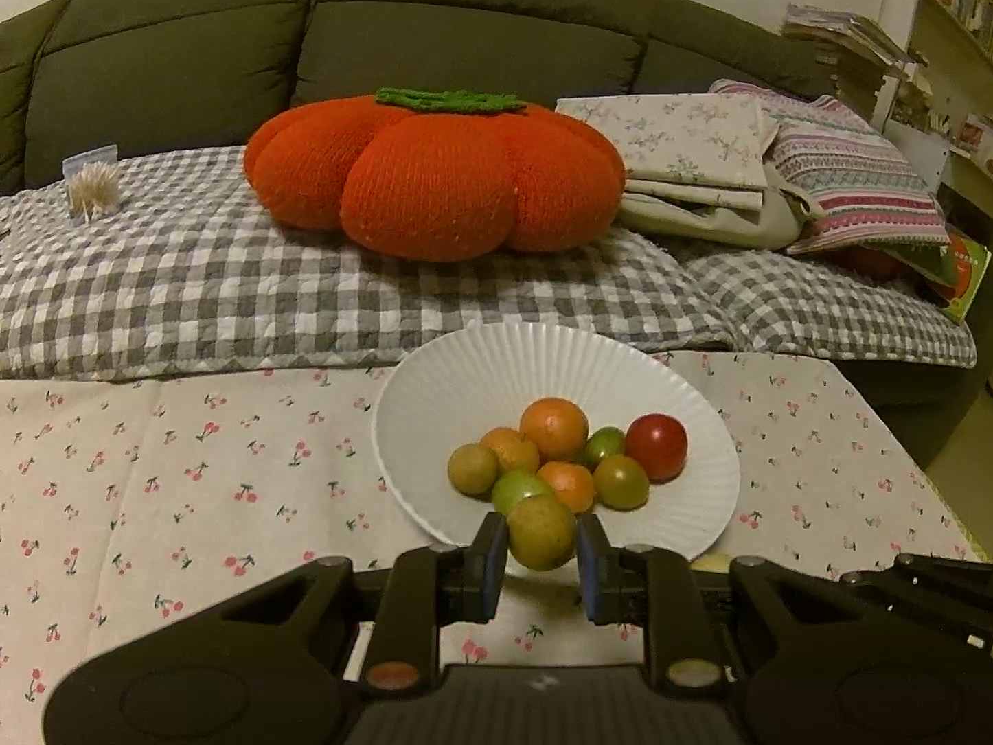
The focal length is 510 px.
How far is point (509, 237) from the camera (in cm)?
38.4
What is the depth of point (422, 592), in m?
0.084
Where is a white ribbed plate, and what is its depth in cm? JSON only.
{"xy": [471, 381], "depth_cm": 33.3}
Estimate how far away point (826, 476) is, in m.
0.357
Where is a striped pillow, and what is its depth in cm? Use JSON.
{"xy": [871, 195], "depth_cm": 56.0}
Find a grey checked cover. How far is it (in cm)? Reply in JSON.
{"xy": [189, 282], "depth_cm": 31.3}
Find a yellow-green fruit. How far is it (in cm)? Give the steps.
Pixel: (540, 524)
Opposite edges: (541, 496), (541, 570)
Apparent size = 570 - 496 = 74 px
Real size ~ 2.3 cm
Distance = focal length * real size / apparent size = 510 * 2.3 / 74 = 15.9 cm
